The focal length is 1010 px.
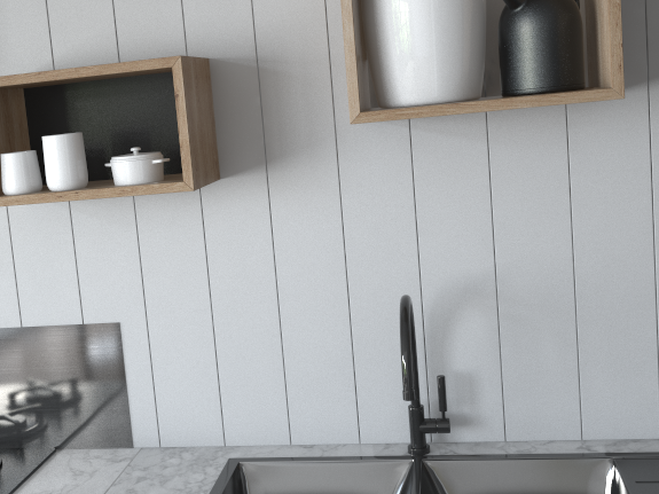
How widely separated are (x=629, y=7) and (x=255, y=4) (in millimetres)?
736

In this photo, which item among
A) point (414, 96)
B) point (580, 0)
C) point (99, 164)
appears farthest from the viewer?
point (99, 164)

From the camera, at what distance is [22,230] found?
7.39ft

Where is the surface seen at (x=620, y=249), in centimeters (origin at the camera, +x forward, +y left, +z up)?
(213, -58, 0)

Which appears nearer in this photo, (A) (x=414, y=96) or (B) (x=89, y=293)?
(A) (x=414, y=96)

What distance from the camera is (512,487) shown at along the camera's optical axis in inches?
82.8

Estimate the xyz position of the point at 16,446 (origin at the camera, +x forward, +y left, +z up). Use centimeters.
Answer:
(234, 74, -48)

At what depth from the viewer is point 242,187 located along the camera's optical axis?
219cm

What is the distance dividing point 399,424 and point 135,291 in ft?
2.13

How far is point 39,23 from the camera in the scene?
2175 millimetres

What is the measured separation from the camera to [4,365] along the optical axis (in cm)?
231

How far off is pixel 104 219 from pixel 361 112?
70 centimetres

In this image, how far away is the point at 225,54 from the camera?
214cm

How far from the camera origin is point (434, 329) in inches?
86.3

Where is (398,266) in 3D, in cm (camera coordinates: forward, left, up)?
(218, -14, -4)

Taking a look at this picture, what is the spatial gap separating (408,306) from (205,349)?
1.73 feet

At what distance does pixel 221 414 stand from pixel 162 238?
419 millimetres

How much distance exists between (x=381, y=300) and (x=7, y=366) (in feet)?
2.90

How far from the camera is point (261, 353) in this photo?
7.35ft

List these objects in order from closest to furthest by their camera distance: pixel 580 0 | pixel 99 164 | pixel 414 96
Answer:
pixel 414 96 → pixel 580 0 → pixel 99 164

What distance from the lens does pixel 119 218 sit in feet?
7.30

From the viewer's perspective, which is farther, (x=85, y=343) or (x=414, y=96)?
(x=85, y=343)

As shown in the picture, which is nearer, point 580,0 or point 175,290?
point 580,0
